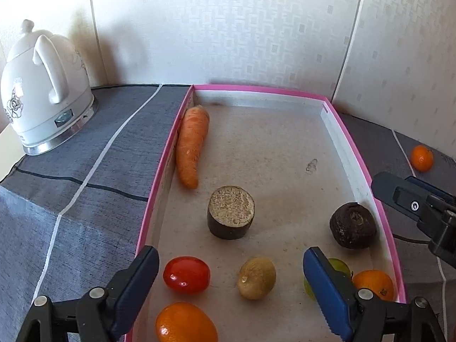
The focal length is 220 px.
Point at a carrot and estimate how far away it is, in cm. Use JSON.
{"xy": [193, 131], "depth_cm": 20.4}
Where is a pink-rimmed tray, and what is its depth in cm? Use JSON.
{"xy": [284, 145], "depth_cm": 23.4}
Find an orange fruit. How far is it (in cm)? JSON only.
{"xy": [186, 330], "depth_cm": 9.8}
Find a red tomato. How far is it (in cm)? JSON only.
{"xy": [186, 275], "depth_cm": 12.4}
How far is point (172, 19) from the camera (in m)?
0.23
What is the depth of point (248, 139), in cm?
23.6
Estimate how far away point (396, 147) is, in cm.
25.7
